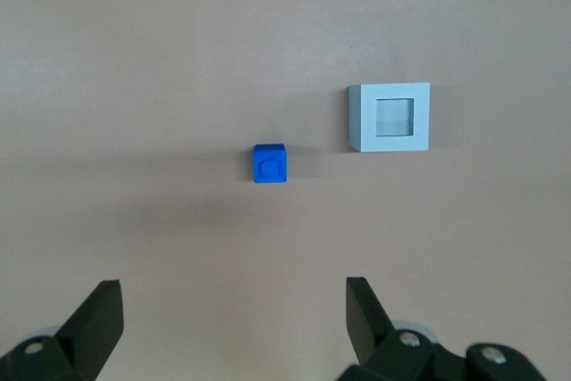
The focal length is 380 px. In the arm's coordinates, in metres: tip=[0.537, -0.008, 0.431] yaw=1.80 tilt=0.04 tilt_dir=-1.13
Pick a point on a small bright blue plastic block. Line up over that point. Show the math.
Small bright blue plastic block: at (269, 157)
Spot straight below the gripper: (266, 143)
Error right in the image: about 0.004 m
Error up in the image: about -0.013 m
Image right, in the arm's axes = (cos(yaw), sin(yaw)) = (cos(1.80), sin(1.80)) = (-0.227, 0.974)
Image up, in the arm's axes = (-sin(yaw), cos(yaw)) = (-0.974, -0.227)
Move = error right * image right + error up * image up = 0.004 * (-0.227, 0.974) + (-0.013) * (-0.974, -0.227) = (0.012, 0.007) m
New position = tip + move = (0.537, -0.008) + (0.012, 0.007) = (0.549, -0.001) m
Distance to move = sqrt(0.012^2 + 0.007^2) = 0.014 m
Already lined up (within 0.02 m)? 0.014 < 0.02, so yes
